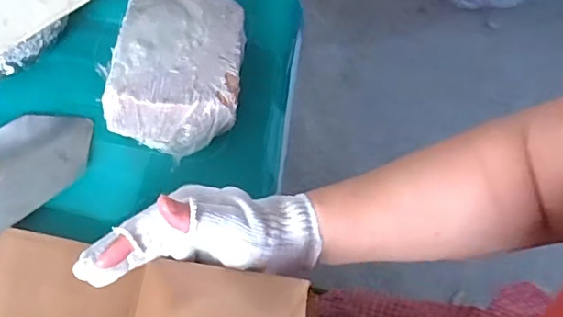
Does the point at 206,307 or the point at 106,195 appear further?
the point at 106,195

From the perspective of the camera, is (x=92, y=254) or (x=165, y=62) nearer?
(x=92, y=254)

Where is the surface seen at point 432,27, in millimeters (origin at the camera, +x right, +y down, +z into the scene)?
(374, -346, 1517)

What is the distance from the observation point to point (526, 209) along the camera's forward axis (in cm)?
40.1

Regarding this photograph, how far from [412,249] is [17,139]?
343 mm

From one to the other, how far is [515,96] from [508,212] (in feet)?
3.932

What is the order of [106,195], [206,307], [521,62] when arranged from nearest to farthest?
[206,307], [106,195], [521,62]

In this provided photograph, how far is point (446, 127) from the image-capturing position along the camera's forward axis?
1.415 metres

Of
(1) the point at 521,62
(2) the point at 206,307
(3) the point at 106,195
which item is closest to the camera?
(2) the point at 206,307

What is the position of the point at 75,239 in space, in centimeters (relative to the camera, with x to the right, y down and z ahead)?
(-17.3, 6.8, 41.9)

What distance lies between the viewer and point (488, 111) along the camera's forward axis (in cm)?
145.9

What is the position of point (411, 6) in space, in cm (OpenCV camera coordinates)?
(32.8, -40.8, 154.0)

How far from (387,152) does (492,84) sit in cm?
36.1

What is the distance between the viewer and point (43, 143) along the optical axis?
45.5cm

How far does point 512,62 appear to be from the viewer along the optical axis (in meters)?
1.529

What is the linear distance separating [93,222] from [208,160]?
0.121 m

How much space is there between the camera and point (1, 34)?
0.419 m

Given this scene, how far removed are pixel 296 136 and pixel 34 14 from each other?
90.4cm

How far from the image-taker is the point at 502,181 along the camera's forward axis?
397 mm

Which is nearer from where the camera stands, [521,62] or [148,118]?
[148,118]

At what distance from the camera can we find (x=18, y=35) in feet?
1.389

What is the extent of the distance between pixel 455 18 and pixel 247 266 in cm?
133.2

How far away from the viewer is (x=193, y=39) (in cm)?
48.1
